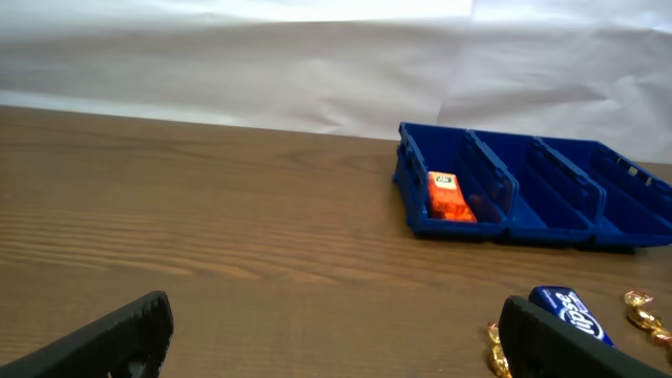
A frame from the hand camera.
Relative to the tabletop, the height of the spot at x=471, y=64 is 148 mm.
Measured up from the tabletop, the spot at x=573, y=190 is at 64 mm.
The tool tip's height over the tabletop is 166 mm.
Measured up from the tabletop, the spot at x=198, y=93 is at 53 mm.
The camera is 248 mm above the tabletop.
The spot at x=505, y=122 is 57 mm above the tabletop.
